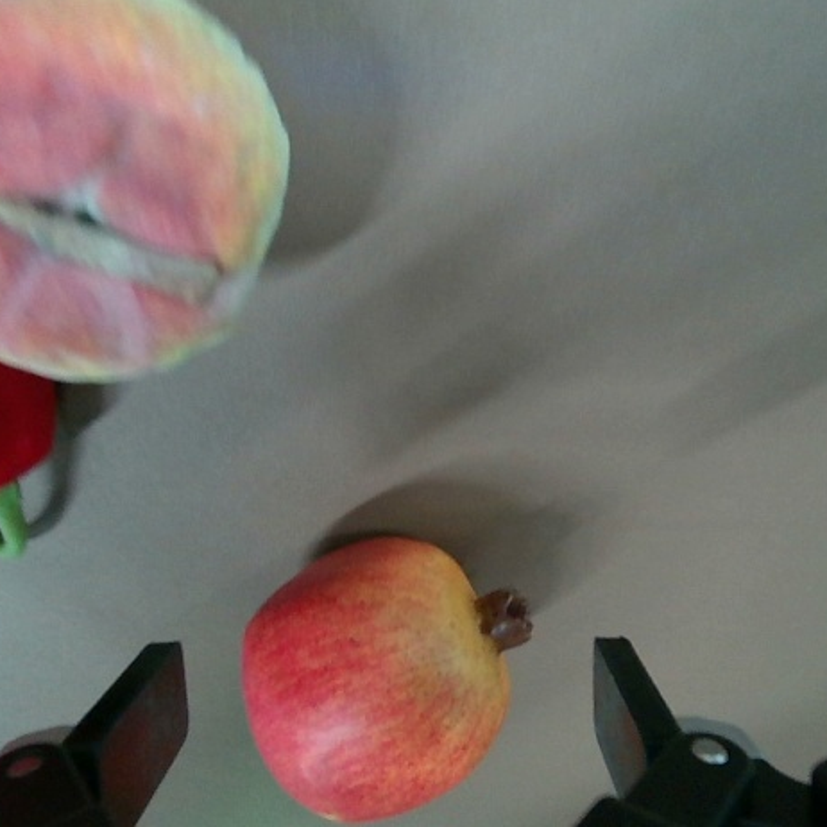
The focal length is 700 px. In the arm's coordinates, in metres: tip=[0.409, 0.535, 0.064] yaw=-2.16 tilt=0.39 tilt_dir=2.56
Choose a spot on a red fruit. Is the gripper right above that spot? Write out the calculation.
Red fruit: at (373, 666)
Where the gripper would land: (395, 552)
Offset right in the picture ≈ -0.005 m
Offset up in the picture ≈ -0.011 m
Picture right, in the arm's axes = (cos(yaw), sin(yaw)) = (cos(-2.16), sin(-2.16)) = (-0.556, -0.831)
Picture up, in the arm's axes = (-sin(yaw), cos(yaw)) = (0.831, -0.556)
Move = offset right × picture right + offset up × picture up = -0.005 × (-0.556, -0.831) + (-0.011) × (0.831, -0.556) = (-0.006, 0.010) m
Goal = tip + move = (0.409, 0.535) + (-0.006, 0.010) = (0.403, 0.545) m
Distance to move = √((-0.006)² + 0.010²) = 0.012 m
Lined up (within 0.02 m)? 0.012 < 0.02, so yes
